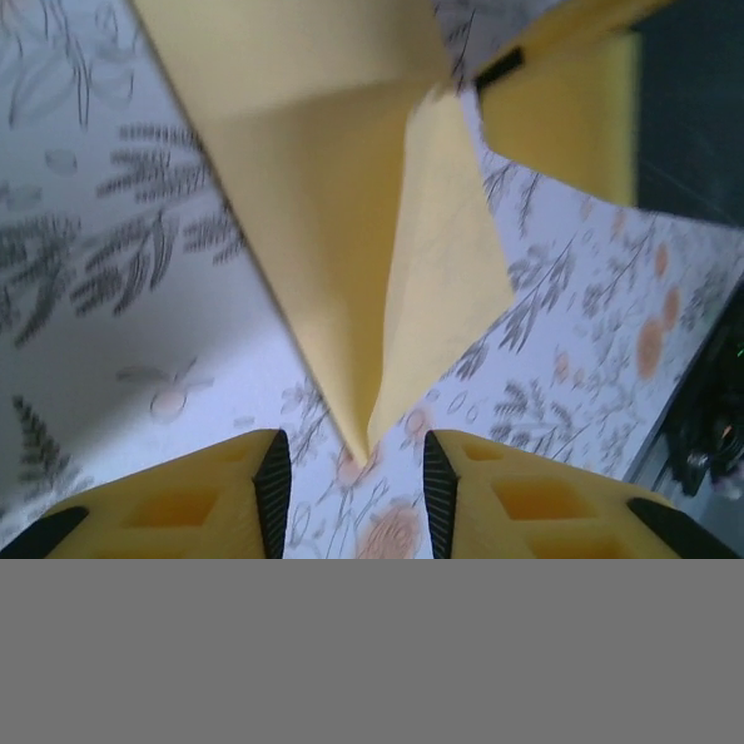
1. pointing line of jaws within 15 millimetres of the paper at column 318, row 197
no
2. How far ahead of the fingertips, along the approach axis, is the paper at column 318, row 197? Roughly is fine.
65 millimetres
